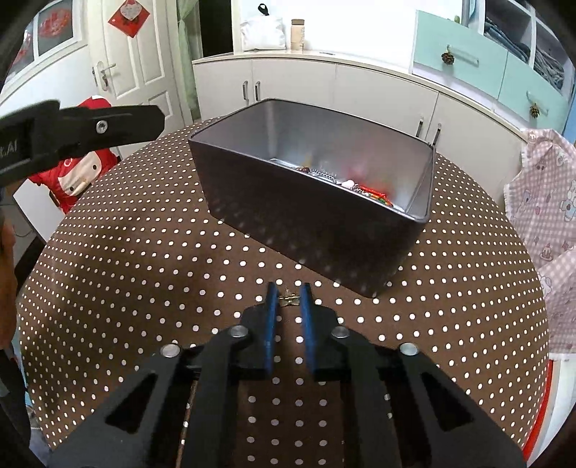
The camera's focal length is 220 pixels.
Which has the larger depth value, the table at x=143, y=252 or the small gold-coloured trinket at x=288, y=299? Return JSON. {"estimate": "table"}
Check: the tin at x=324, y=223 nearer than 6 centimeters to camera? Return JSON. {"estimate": false}
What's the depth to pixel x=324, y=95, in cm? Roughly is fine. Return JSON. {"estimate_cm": 71}
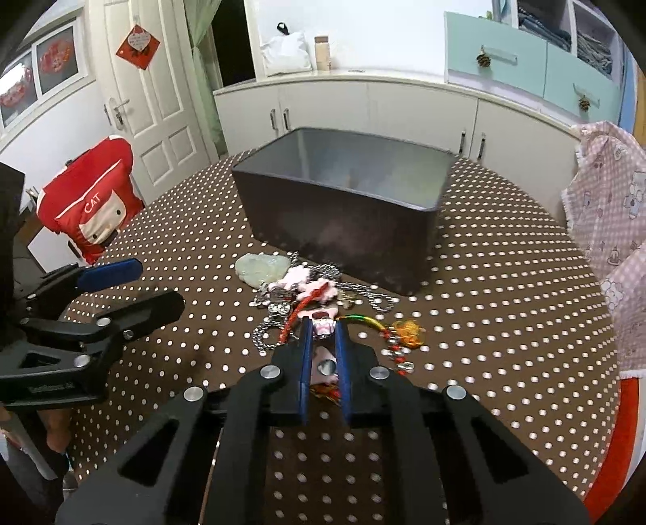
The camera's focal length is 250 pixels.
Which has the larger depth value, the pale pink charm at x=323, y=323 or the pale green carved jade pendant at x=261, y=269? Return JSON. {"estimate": "pale green carved jade pendant"}
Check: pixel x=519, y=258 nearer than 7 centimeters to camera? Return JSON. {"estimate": false}
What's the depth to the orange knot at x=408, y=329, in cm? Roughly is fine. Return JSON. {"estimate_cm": 13}
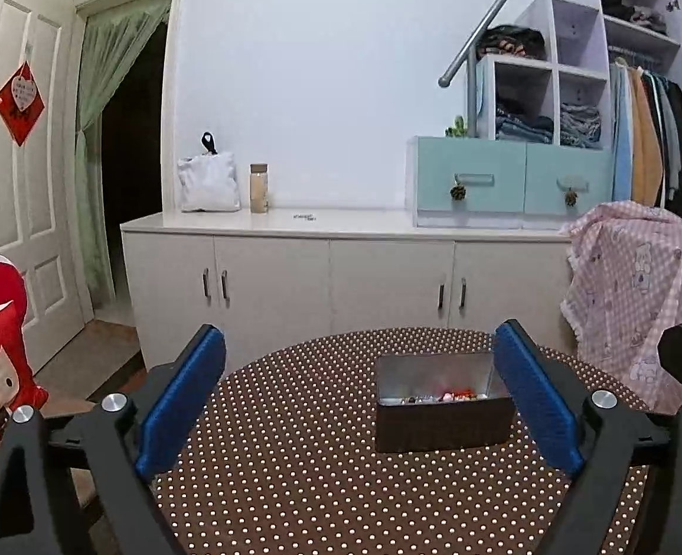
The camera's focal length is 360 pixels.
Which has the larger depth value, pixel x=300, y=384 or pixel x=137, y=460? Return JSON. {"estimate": "pixel x=300, y=384"}
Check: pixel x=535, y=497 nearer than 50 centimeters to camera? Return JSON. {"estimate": true}
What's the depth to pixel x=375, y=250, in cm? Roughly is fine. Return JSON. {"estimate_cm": 105}
